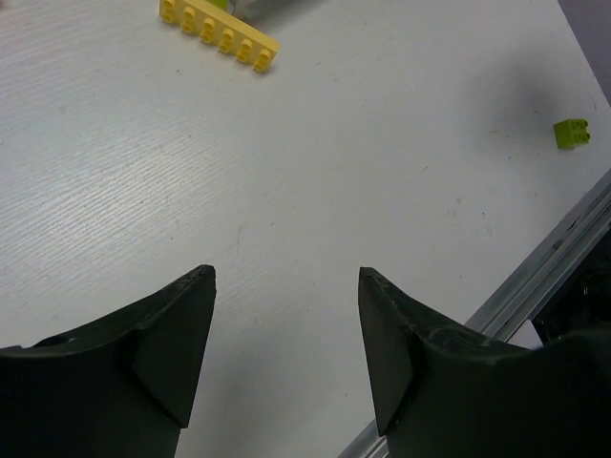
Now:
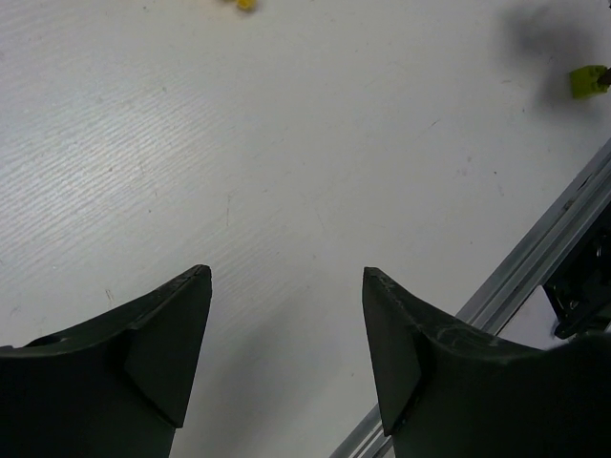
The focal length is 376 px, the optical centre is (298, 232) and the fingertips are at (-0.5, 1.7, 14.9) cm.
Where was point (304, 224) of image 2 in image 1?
[305, 254]
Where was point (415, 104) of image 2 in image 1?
[408, 151]
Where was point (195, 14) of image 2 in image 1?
[219, 75]
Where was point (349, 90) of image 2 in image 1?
[349, 138]
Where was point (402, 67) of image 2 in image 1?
[396, 119]
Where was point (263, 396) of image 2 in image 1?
[262, 411]
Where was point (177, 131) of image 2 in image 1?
[198, 171]
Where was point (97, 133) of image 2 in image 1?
[133, 171]
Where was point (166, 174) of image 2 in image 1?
[187, 207]
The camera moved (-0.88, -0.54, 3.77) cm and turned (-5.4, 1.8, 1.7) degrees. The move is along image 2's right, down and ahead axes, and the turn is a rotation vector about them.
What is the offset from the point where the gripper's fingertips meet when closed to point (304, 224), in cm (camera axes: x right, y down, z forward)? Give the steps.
Match in image 1: (305, 254)
Lens distortion: small
With the camera's turn undone = (305, 254) rotated by (5.4, -1.8, -1.7) degrees = (293, 218)
Parallax in x = 293 - 304 = -11 px
Pixels from centre = 293 - 298 = -5 px
Depth = (focal length * move right - pixels from centre * move ahead) / parallax = (376 * (-0.88) - (-5) * 3.77) / (-11) = (-330.88 - (-18.85)) / (-11) = -312.03 / (-11) = 28.4 cm
Right of the camera = (x - centre x) * depth / focal length = (304 - 298) * 28.4 / 376 = 0.5 cm
Down from the camera = (y - centre y) * depth / focal length = (224 - 232) * 28.4 / 376 = -0.6 cm
Offset = (right, down, depth) - fingertips = (0.5, -0.6, 28.4) - (-0.5, 1.7, 14.9) = (1.0, -2.3, 13.5) cm
Between the fingers? no
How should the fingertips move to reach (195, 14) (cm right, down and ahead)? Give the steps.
Match in image 1: (219, 75)
Lens distortion: small, but the point shifts too little to triangulate reliably
Estimated depth ~ 26.0 cm
Right of the camera ~ -7.2 cm
Down from the camera ~ -15.3 cm
Offset = (right, down, depth) - fingertips = (-7.2, -15.3, 26.0) - (-0.5, 1.7, 14.9) = (-6.7, -17.0, 11.1) cm
Between the fingers? no
